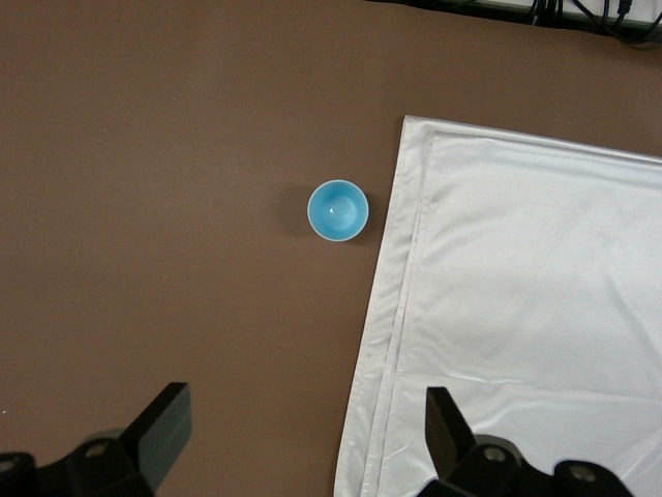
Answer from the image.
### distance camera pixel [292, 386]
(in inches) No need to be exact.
24 inches

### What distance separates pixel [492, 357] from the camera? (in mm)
593 millimeters

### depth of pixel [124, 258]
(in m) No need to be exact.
0.60 meters

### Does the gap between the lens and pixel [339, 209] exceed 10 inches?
yes

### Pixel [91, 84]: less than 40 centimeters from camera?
no

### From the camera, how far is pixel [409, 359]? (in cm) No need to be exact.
59 centimeters

